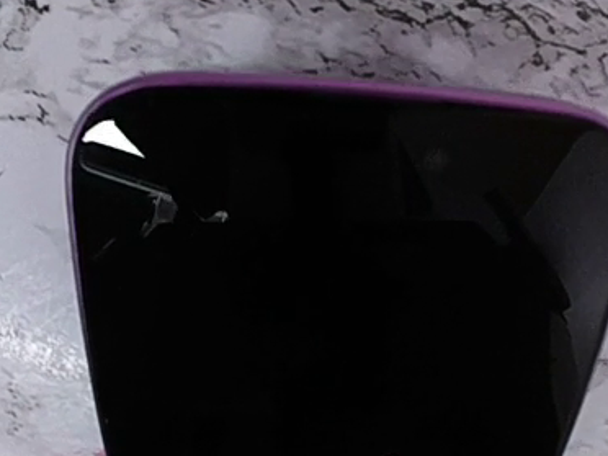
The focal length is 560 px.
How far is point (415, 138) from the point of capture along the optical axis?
93mm

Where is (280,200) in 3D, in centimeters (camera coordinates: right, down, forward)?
(-0.4, -0.5, 9.3)

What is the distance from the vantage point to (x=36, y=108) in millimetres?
108

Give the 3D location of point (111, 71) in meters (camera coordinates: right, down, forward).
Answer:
(-0.039, -0.032, 0.108)

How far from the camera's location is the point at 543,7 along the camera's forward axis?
10.8cm

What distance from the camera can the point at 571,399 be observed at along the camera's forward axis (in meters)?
0.105

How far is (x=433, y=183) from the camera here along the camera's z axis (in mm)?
93

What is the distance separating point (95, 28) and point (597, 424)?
0.145m

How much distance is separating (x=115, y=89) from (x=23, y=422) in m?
0.078

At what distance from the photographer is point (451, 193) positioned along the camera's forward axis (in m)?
0.094

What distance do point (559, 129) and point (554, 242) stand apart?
0.070ft

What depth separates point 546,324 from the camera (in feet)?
0.328

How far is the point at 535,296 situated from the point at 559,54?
0.053m

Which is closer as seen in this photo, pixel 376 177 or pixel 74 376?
pixel 376 177

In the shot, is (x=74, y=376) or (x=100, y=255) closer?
(x=100, y=255)

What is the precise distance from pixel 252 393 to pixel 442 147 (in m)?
0.055

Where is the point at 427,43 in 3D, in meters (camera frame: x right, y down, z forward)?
(0.025, -0.038, 0.108)

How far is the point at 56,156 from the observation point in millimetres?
109

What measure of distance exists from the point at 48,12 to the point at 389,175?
79 mm

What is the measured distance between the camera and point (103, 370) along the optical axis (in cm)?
9.6
